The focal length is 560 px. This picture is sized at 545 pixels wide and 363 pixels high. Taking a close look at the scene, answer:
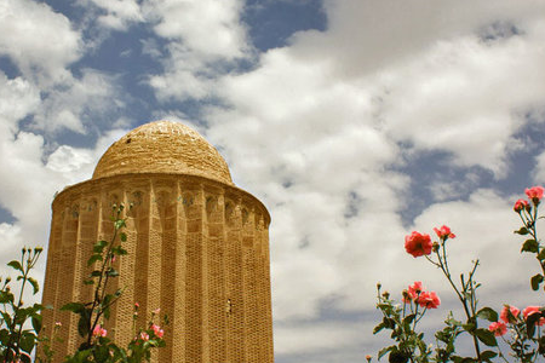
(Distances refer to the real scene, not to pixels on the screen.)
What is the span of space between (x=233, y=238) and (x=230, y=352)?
254 cm

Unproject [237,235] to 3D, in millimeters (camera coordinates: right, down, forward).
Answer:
(-794, 1235, 12666)

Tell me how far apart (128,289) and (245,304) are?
258cm

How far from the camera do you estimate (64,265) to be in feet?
39.3

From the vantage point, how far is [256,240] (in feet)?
43.2

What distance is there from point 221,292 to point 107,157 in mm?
4699

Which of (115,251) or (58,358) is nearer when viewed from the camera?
(115,251)

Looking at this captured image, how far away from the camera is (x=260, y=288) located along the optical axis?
12830 mm

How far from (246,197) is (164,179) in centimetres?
212

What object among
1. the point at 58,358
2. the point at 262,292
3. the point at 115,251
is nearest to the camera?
the point at 115,251

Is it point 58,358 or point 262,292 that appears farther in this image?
point 262,292

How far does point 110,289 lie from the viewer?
1117cm

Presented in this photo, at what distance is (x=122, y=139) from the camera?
1408cm

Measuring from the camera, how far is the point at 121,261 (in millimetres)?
11294

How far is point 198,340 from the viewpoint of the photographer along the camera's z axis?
1114 cm

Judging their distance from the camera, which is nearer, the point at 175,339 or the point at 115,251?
the point at 115,251

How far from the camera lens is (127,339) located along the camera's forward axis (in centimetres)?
1075

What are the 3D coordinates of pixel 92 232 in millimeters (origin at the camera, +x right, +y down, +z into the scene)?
(-3985, 1141, 12068)

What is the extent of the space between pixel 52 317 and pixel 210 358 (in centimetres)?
351

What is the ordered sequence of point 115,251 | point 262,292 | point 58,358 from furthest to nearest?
point 262,292, point 58,358, point 115,251

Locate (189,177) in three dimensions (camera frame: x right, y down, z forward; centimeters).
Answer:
(-188, -9, 1252)

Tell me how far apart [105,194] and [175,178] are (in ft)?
5.22

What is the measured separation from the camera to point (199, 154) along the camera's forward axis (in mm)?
13760
